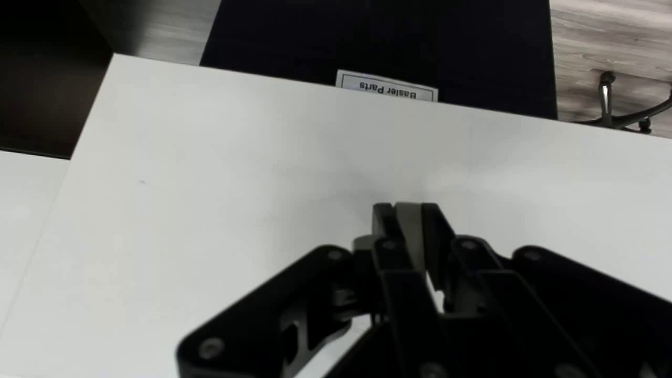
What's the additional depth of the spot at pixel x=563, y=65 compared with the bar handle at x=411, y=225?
~182.7 centimeters

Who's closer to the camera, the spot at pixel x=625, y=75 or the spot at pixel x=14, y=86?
The spot at pixel x=14, y=86

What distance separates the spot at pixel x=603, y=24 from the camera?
~172.5 centimeters

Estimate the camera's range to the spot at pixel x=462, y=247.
~12.7 centimeters

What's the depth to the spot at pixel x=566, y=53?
~191.1 centimeters

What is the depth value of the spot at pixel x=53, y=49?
~64.1 centimeters

